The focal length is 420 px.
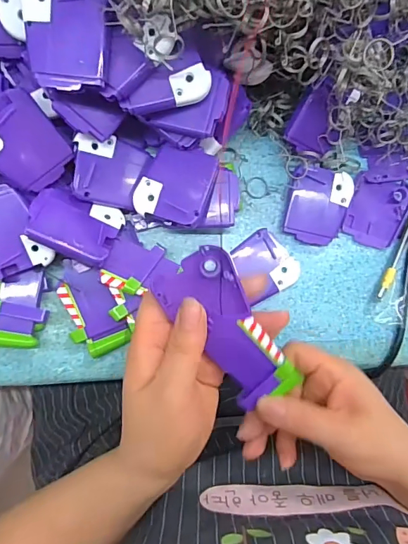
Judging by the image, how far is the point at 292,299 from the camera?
1.160ft

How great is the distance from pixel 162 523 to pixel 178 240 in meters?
0.205

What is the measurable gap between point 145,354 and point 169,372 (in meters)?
0.020

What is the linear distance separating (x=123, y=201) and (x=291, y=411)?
7.81 inches

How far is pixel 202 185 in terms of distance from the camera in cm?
31.2

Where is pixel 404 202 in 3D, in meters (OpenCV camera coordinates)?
(0.172, -0.060, 0.353)

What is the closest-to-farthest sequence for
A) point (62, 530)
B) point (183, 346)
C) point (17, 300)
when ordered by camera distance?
point (183, 346)
point (62, 530)
point (17, 300)

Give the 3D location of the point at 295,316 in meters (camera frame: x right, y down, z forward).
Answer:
(0.078, 0.038, 0.354)

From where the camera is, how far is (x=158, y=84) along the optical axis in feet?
0.911

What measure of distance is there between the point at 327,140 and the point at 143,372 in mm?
229

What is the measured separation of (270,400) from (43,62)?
0.842ft

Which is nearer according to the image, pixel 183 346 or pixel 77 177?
pixel 183 346

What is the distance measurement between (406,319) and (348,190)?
12.1cm

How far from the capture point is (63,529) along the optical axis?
0.899 feet

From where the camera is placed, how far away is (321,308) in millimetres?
355

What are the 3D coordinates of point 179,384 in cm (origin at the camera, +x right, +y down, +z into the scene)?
(-1.4, 6.5, 24.2)

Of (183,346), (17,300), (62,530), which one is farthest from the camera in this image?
(17,300)

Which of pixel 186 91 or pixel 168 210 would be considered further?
pixel 168 210

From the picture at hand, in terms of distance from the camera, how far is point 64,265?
1.092 ft

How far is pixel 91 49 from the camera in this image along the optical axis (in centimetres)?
25.4

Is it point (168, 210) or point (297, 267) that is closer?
point (168, 210)

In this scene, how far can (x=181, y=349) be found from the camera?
0.249 meters

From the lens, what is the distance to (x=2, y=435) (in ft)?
2.368
